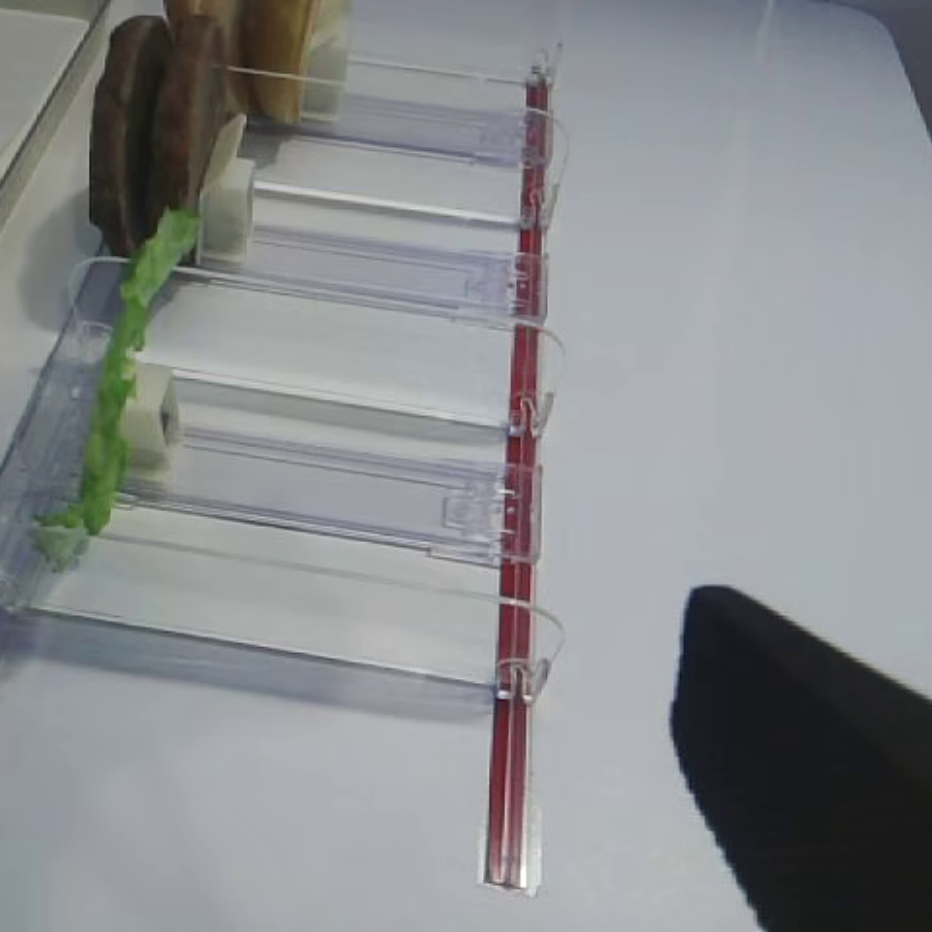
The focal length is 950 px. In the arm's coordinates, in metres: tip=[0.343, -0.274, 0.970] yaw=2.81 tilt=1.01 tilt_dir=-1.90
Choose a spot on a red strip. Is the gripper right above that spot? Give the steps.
Red strip: pixel (511, 727)
Spot straight below the gripper: (334, 898)
Error right in the picture ~ 0.055 m
Error up in the picture ~ 0.049 m
Picture right, in the arm's axes = (cos(yaw), sin(yaw)) = (cos(2.81), sin(2.81)) = (-0.946, 0.326)
Picture up, in the arm's axes = (-sin(yaw), cos(yaw)) = (-0.326, -0.946)
Move = error right * picture right + error up * picture up = 0.055 * (-0.946, 0.326) + 0.049 * (-0.326, -0.946) = (-0.068, -0.028) m
Goal = tip + move = (0.343, -0.274) + (-0.068, -0.028) = (0.275, -0.302) m
Distance to move = sqrt((-0.068)**2 + (-0.028)**2) = 0.074 m
Lined up (within 0.02 m)? 0.074 >= 0.02, so no
